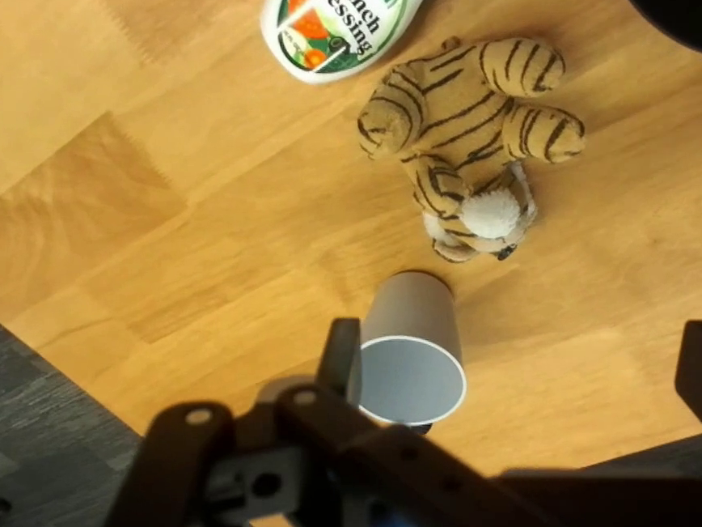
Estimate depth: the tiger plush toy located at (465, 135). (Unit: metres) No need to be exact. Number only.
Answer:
0.30
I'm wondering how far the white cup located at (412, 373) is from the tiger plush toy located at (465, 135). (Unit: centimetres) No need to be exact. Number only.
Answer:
18
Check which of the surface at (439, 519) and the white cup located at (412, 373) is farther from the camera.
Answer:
white cup located at (412, 373)
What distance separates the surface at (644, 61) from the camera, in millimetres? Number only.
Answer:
312
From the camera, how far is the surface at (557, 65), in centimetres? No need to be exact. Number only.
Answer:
27
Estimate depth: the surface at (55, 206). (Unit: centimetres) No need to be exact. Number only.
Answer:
45
